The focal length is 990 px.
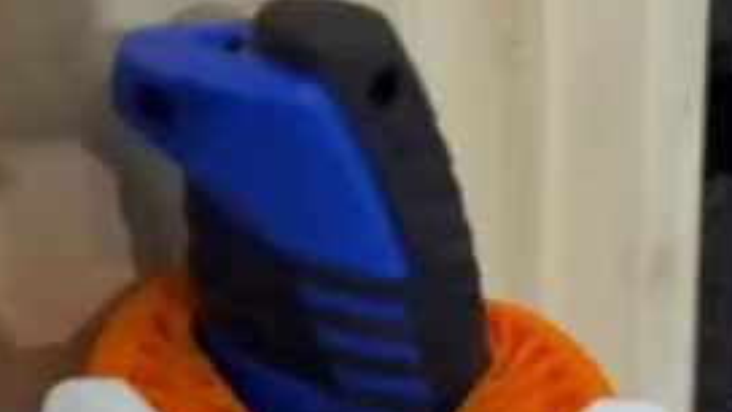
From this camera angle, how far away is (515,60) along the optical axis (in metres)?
0.247

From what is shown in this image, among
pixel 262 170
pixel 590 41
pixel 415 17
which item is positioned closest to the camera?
pixel 262 170

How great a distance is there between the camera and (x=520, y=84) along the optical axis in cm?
25.1

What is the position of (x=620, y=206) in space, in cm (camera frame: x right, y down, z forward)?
(7.5, 0.0, 29.5)

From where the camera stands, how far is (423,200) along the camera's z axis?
16.1 cm

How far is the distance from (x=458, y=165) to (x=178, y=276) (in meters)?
0.090

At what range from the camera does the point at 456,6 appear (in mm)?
228

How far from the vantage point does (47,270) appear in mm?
167

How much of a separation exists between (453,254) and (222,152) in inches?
1.70

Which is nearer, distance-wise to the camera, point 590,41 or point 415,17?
point 415,17

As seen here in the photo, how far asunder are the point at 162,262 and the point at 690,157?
19.8cm

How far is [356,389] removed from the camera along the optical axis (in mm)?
164

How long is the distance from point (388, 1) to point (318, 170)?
0.075m

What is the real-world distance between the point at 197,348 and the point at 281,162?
0.136 feet

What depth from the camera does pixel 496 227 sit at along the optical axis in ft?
0.835

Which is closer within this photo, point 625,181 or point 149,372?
point 149,372

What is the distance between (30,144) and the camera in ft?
0.528

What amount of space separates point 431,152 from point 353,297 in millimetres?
27

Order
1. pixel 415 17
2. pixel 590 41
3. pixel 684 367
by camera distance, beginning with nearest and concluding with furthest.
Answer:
pixel 415 17, pixel 590 41, pixel 684 367

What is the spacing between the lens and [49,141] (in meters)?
0.163

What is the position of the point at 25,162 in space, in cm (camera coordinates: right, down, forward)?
(-5.6, -0.7, 16.1)

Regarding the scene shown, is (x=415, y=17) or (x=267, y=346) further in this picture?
(x=415, y=17)

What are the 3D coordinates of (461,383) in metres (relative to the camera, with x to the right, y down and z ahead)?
(0.016, 0.030, 0.166)
